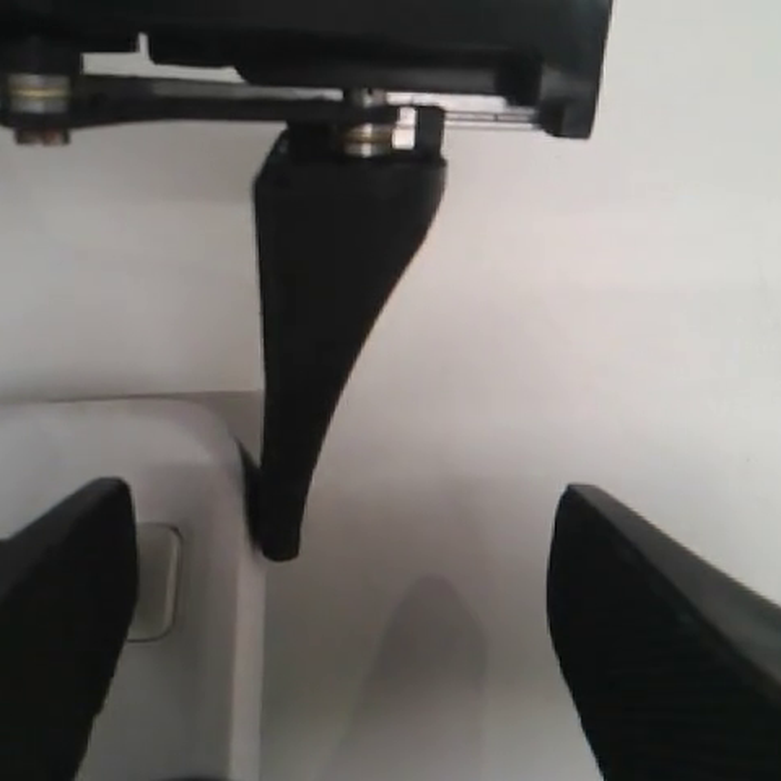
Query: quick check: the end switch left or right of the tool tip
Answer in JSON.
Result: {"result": "left"}
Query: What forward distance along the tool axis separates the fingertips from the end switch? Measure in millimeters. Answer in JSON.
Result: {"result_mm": 7}
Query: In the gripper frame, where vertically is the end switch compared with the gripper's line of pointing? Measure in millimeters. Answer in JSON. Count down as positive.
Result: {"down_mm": 6}
